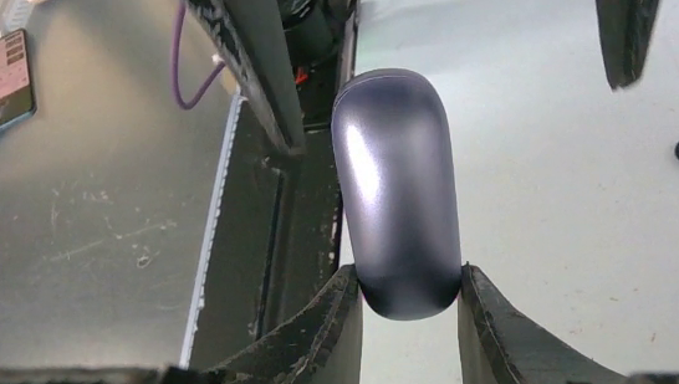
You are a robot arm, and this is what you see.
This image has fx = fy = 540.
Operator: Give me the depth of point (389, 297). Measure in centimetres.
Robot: about 12.3 centimetres
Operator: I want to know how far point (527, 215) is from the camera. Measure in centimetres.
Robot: about 42.5 centimetres
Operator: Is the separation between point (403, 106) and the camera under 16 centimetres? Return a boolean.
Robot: true
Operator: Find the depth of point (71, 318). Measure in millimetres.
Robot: about 522 millimetres
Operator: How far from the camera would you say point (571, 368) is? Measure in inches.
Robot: about 2.9 inches
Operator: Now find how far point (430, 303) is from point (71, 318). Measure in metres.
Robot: about 0.488 metres
